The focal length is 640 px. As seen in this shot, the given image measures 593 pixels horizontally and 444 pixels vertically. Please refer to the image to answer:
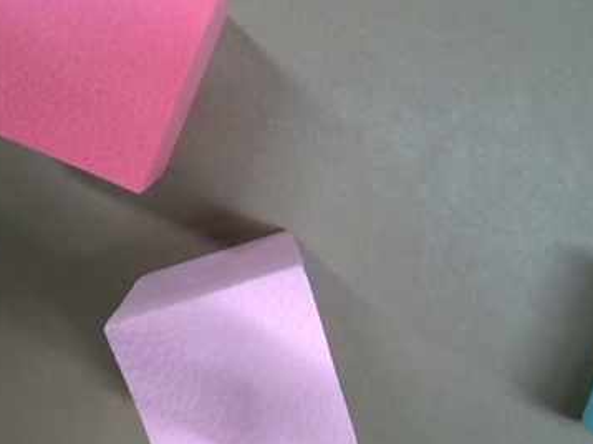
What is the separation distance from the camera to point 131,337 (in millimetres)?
171

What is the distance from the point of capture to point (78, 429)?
23.9 centimetres

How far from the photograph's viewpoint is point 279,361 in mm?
175

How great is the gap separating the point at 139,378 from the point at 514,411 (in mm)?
153

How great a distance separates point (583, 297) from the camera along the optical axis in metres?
0.247

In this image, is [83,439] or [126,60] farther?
[83,439]

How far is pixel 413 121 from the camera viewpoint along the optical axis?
9.18 inches

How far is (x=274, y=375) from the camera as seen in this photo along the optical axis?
0.176 metres

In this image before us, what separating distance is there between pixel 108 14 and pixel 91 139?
3.1 cm

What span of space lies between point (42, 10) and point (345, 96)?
106 millimetres

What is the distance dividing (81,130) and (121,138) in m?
0.011

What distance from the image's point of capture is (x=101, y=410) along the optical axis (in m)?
0.238

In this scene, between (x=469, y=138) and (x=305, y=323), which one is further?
(x=469, y=138)

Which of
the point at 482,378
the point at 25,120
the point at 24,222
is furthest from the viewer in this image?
the point at 482,378

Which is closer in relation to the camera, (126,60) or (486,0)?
(126,60)

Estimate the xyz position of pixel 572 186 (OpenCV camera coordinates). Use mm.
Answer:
(96, -12, 241)

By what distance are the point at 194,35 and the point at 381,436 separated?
0.167 meters

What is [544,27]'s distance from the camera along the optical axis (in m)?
0.233

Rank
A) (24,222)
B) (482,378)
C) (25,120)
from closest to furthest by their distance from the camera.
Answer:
1. (25,120)
2. (24,222)
3. (482,378)

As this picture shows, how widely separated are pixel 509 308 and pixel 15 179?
0.187 m

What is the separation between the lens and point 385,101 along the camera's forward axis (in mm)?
231

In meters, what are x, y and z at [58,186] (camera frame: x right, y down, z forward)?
(-0.085, -0.013, 0.224)

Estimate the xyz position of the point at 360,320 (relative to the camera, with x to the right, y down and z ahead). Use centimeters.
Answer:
(2.3, 3.7, 24.2)
